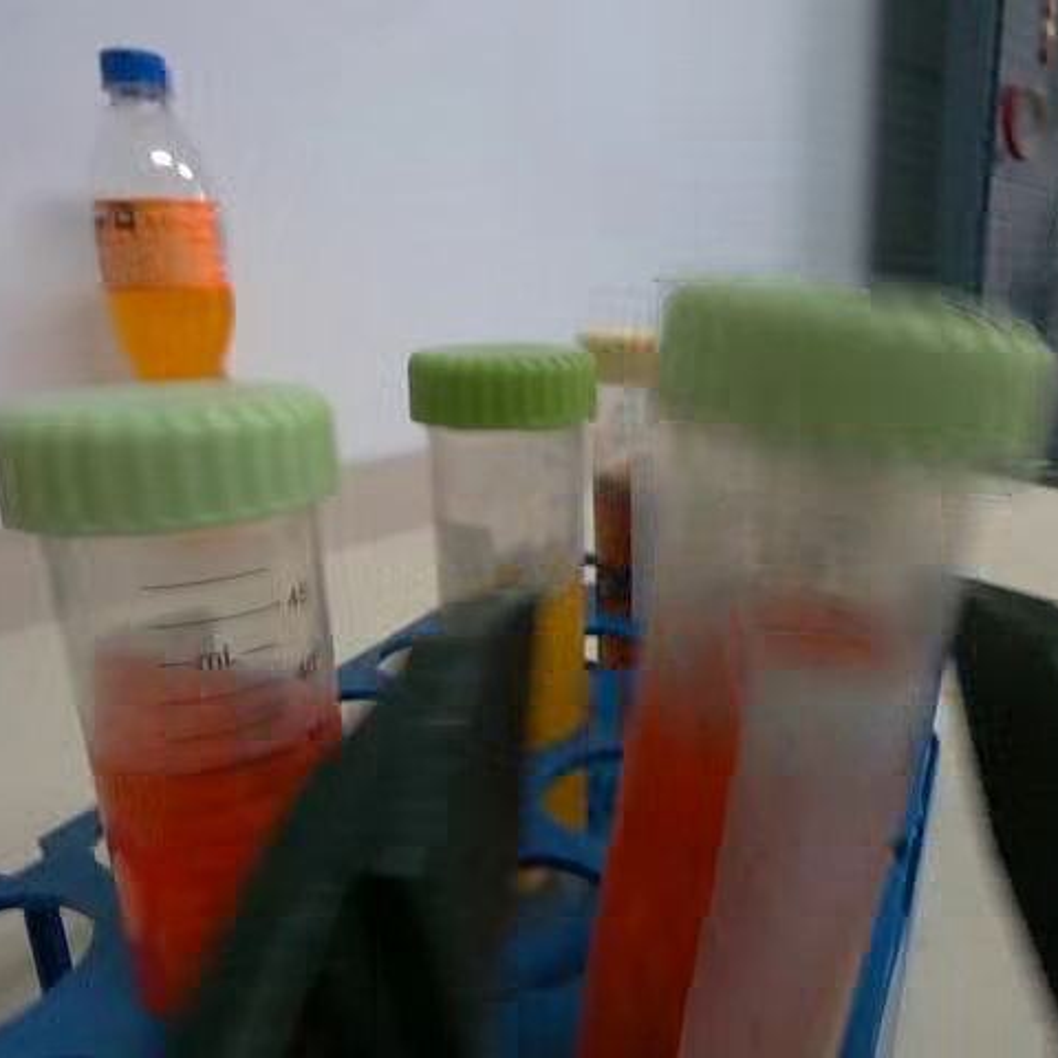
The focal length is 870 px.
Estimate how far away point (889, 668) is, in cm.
8.1
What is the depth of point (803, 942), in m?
0.092
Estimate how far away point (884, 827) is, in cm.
9.0
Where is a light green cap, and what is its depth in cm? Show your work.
Location: (466, 386)
Edge pixels: (411, 386), (594, 386)
Apparent span = 594 - 411 = 183 px
Physical span: about 3.2 cm
Depth = focal length * physical span / apparent span = 870 * 3.2 / 183 = 15.2 cm
